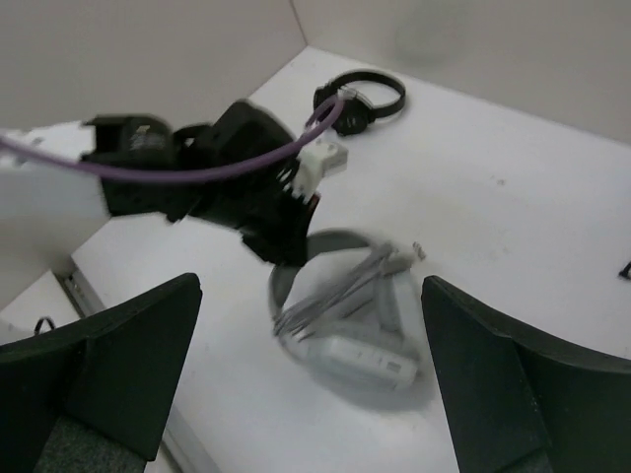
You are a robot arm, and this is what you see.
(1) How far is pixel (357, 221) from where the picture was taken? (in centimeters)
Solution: ~61.6 cm
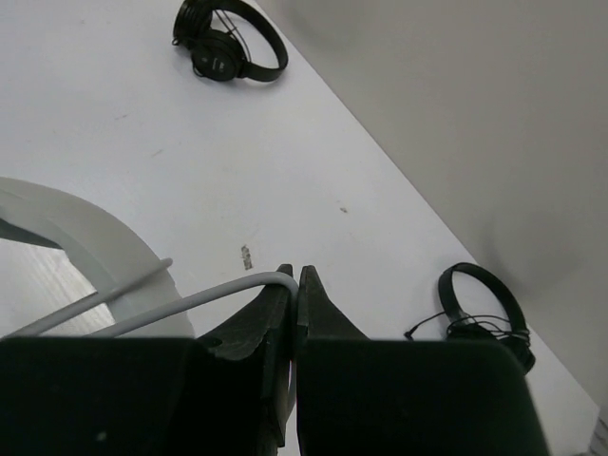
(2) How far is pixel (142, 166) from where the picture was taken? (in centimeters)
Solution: ~45.9 cm
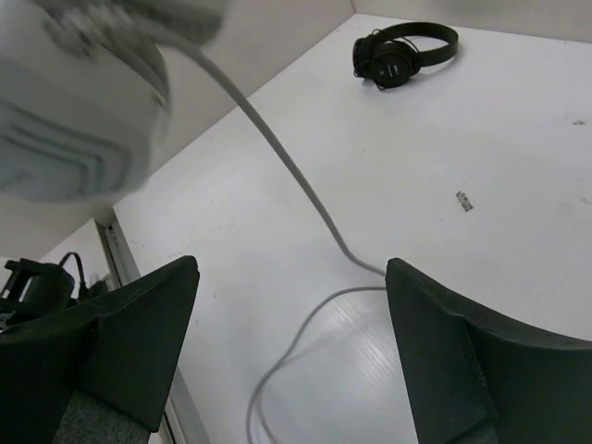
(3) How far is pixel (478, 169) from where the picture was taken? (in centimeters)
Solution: ~44.6 cm
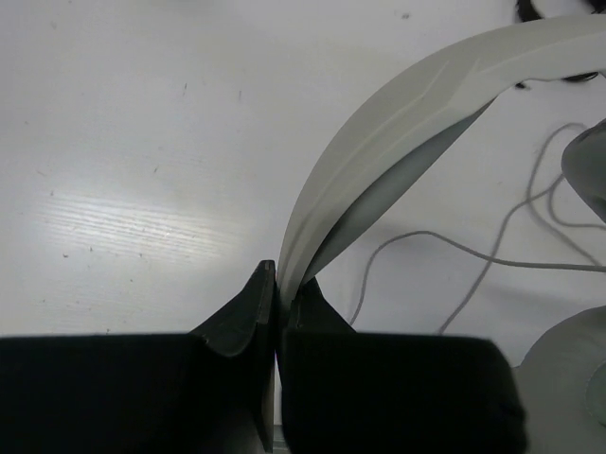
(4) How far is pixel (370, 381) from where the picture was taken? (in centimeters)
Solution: ~3.2 cm
